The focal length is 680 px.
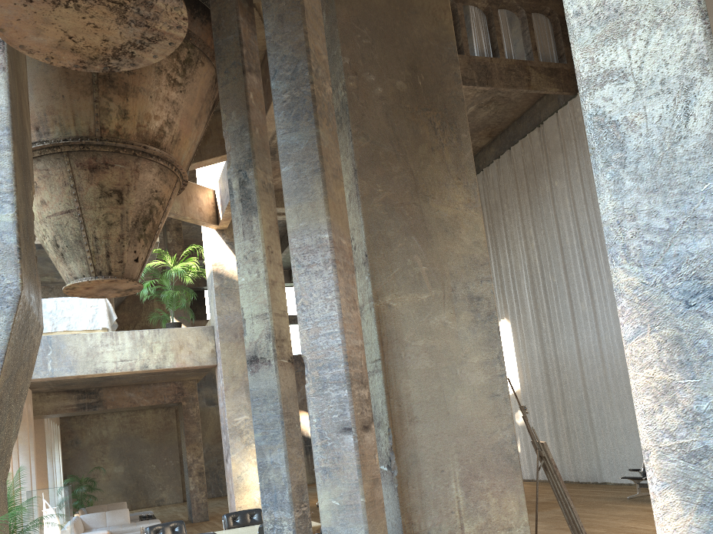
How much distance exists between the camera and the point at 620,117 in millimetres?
1821

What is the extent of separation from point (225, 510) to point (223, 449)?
9.43m

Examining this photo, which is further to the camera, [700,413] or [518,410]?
[518,410]

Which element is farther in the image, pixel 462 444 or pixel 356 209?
pixel 356 209

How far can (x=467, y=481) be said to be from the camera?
5.08 metres

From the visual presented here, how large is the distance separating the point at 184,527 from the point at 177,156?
5263 mm

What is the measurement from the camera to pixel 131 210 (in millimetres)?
7037

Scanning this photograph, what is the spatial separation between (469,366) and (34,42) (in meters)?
3.70

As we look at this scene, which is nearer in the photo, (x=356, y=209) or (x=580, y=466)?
(x=356, y=209)

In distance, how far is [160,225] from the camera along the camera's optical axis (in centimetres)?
755

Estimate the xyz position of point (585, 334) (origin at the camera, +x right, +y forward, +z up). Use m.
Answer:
(5.20, 15.32, -1.53)

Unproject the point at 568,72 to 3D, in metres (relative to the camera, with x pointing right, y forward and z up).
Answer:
(4.79, 15.96, 4.34)

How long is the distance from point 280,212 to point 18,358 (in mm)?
16633

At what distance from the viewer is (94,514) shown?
1528cm

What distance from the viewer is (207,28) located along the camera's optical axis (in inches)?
293

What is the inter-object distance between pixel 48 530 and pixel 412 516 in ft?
139

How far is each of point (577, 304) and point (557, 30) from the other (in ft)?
20.7

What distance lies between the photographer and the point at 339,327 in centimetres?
427

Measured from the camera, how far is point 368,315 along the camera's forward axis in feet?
17.4

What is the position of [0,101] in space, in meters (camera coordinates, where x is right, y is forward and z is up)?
(-2.30, 4.49, 1.06)

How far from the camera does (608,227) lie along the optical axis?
179 centimetres

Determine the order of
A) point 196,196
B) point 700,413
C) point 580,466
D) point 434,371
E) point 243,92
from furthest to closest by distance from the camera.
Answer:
point 580,466 > point 196,196 > point 243,92 > point 434,371 > point 700,413

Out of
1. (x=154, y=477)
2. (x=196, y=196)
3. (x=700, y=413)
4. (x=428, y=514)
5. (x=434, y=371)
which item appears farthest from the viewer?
(x=154, y=477)
